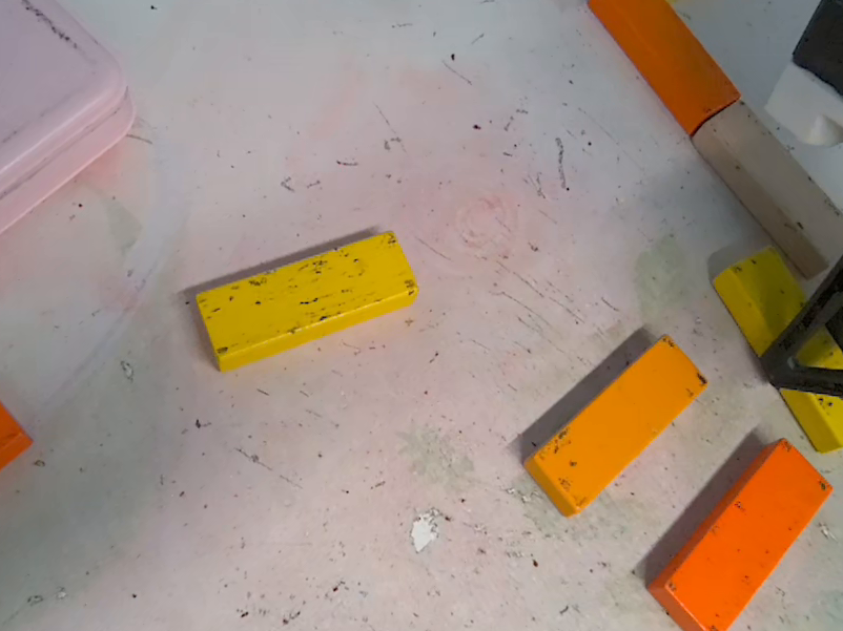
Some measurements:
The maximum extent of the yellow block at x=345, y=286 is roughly 0.087 m.
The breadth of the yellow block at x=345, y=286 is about 0.031 m.
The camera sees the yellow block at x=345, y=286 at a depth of 0.296 m.
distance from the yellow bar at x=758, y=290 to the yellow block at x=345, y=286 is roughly 0.192 m
